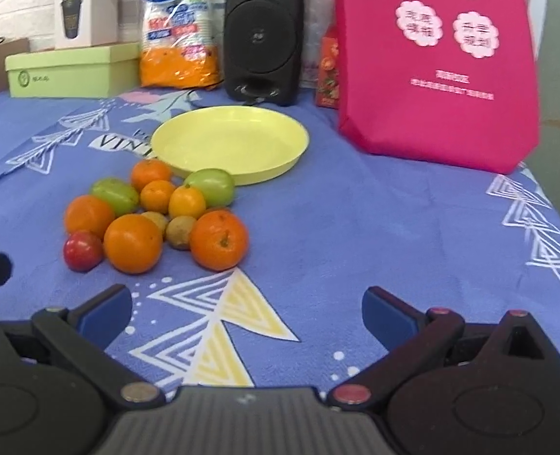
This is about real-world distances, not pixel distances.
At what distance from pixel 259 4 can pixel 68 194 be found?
1.262 ft

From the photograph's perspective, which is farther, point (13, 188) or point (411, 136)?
point (411, 136)

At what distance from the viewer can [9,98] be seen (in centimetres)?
55.3

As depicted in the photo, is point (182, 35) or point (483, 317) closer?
point (483, 317)

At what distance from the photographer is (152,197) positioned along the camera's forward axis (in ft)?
0.993

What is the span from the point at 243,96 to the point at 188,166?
228 mm

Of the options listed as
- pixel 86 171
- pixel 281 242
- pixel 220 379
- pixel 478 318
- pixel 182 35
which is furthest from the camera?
pixel 182 35

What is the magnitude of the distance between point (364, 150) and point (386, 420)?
418 millimetres

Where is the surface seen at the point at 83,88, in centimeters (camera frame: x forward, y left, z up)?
(53.6, 34.5, 24.3)

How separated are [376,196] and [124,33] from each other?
0.615 metres

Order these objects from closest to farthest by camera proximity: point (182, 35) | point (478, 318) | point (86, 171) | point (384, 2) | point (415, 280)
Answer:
1. point (478, 318)
2. point (415, 280)
3. point (86, 171)
4. point (384, 2)
5. point (182, 35)

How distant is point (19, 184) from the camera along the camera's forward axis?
0.323 m

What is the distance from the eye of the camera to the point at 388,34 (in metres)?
0.409

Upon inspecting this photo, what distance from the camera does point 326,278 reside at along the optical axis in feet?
0.868

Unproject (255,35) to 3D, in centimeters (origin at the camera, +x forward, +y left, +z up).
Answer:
(49.2, 3.3, 29.1)

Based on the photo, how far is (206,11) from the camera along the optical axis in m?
0.544

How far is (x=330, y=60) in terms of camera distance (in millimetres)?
506

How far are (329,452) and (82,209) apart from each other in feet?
0.914

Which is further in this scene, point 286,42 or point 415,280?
point 286,42

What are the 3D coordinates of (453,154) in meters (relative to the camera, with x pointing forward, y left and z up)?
(0.425, -0.228, 0.090)

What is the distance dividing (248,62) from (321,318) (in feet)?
1.415

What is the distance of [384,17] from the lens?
1.336 feet

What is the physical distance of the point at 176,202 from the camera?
29.1 cm
